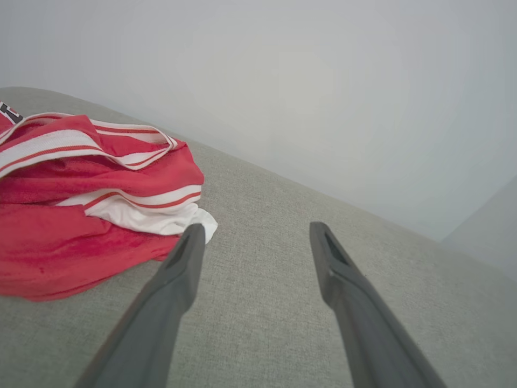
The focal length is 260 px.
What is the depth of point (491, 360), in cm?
28.9
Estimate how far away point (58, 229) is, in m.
0.184
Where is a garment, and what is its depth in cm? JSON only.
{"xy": [59, 193], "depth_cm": 19.2}
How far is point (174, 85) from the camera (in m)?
0.508
